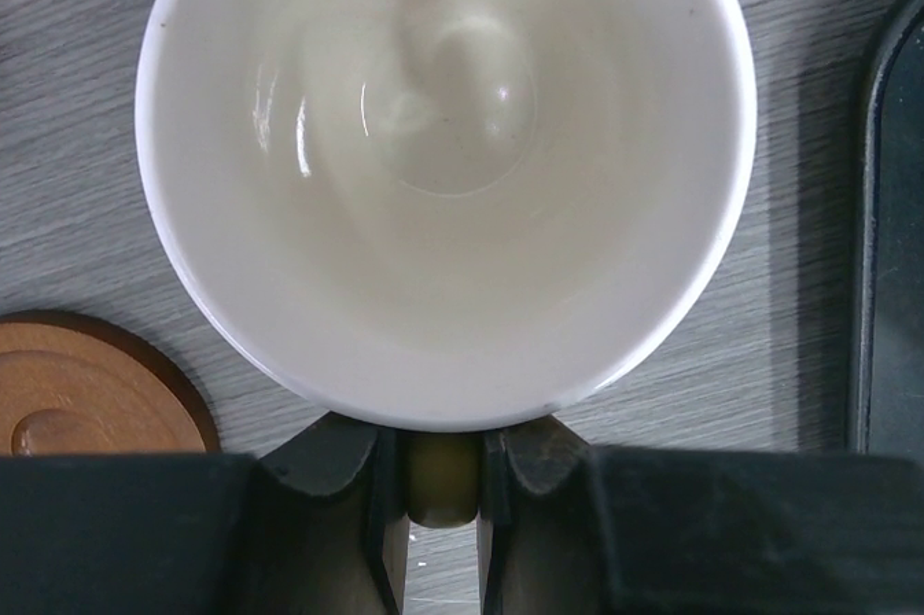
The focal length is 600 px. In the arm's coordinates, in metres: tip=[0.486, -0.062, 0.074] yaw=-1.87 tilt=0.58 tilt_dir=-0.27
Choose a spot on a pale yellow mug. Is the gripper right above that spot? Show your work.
Pale yellow mug: pixel (446, 162)
Spot straight below the gripper: (441, 360)
Offset right in the image: about 0.001 m
Offset up in the image: about 0.045 m
Image right, in the arm's axes = (cos(yaw), sin(yaw)) = (cos(-1.87), sin(-1.87)) = (-0.295, -0.956)
Image up, in the arm's axes = (-sin(yaw), cos(yaw)) = (0.956, -0.295)
Move = offset right * image right + offset up * image up = 0.001 * (-0.295, -0.956) + 0.045 * (0.956, -0.295) = (0.043, -0.014) m
Goal = tip + move = (0.486, -0.062) + (0.043, -0.014) = (0.529, -0.076) m
Distance to move = sqrt(0.043^2 + (-0.014)^2) = 0.045 m
Lined up (within 0.02 m)? 0.045 >= 0.02, so no
